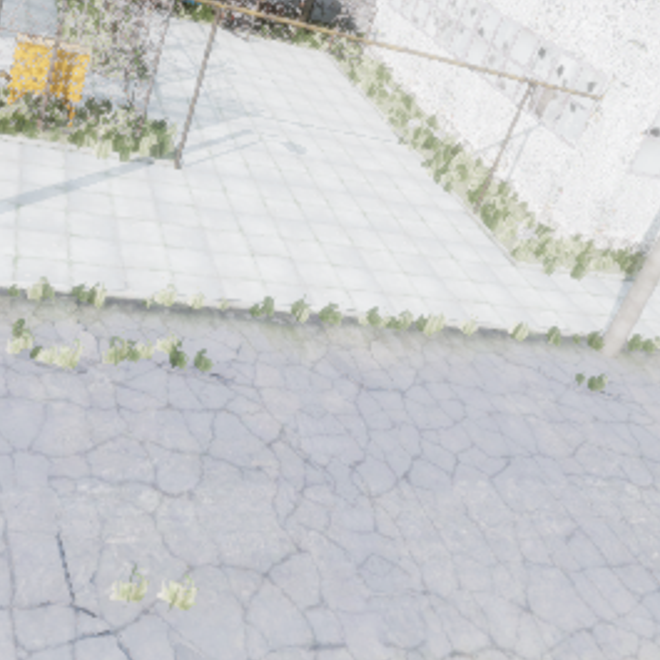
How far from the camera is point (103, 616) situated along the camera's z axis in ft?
33.6

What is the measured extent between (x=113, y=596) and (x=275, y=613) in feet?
6.70

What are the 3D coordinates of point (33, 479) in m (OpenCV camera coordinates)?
(-3.99, 1.89, 11.39)

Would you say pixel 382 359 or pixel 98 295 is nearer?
pixel 98 295

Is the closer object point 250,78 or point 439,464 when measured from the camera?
point 439,464

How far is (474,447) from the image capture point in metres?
15.1

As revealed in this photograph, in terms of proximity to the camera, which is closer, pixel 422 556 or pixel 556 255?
pixel 422 556

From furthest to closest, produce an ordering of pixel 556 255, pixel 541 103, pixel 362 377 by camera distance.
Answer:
pixel 541 103 → pixel 556 255 → pixel 362 377

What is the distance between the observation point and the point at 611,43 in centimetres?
2273

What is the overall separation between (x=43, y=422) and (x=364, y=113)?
810 inches

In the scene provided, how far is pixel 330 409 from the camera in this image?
14.6m

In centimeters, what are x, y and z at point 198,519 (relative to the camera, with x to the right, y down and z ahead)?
(-182, 248, 1180)

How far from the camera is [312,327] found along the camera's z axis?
16.5m

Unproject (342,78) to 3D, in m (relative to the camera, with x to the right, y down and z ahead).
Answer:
(0.54, -10.80, 32.62)

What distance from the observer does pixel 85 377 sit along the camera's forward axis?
13251 millimetres

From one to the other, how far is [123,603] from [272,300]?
23.3 feet

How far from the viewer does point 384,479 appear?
13.7m

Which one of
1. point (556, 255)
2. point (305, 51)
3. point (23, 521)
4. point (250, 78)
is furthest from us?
point (305, 51)

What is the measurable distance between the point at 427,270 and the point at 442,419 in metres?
5.79

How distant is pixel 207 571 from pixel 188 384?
358 centimetres

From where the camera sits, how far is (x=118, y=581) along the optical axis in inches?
419

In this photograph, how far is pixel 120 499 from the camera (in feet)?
38.1

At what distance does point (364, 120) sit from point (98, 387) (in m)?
18.4
